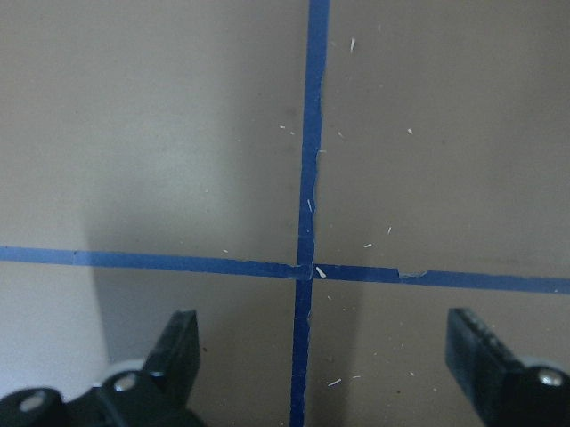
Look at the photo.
Out of the point at [164, 199] and the point at [491, 86], the one further from the camera is the point at [164, 199].
The point at [101, 75] appears at a camera distance of 8.7 in.
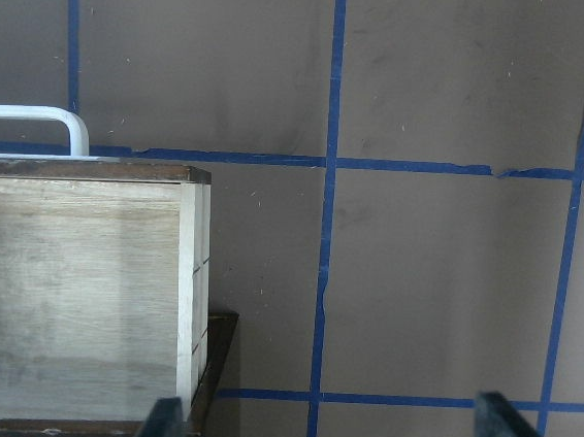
Out of the point at [343, 164] and the point at [184, 403], the one further from the camera is the point at [343, 164].
The point at [499, 309] appears at a camera distance of 18.9 in.
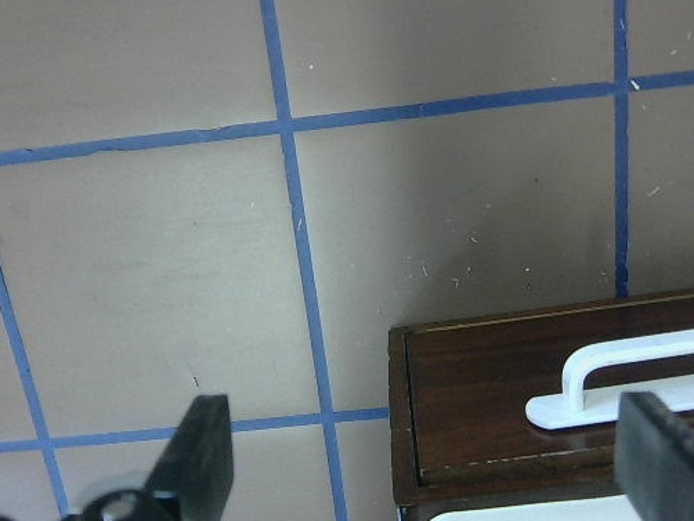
The point at [123, 440] appears at a camera distance of 21.8 in.
